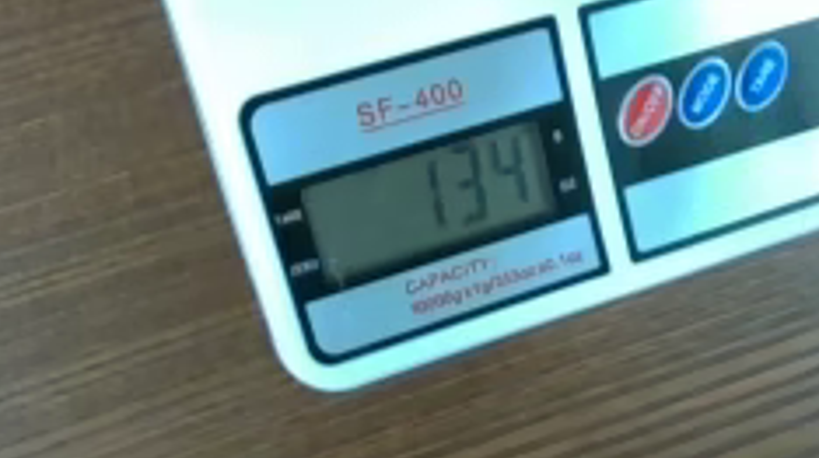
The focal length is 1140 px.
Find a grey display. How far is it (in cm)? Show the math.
Location: (449, 194)
Edges: (317, 238), (543, 165)
Size in pixels = sqrt((543 - 317)^2 + (238 - 165)^2) = 237 px
Actual size: about 5.0 cm
Depth = focal length * actual size / size in pixels = 1140 * 5.0 / 237 = 24.1 cm
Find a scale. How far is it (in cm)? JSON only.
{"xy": [551, 103], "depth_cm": 23.6}
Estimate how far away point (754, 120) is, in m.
0.251
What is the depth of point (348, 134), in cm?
22.5
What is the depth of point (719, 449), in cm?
27.7
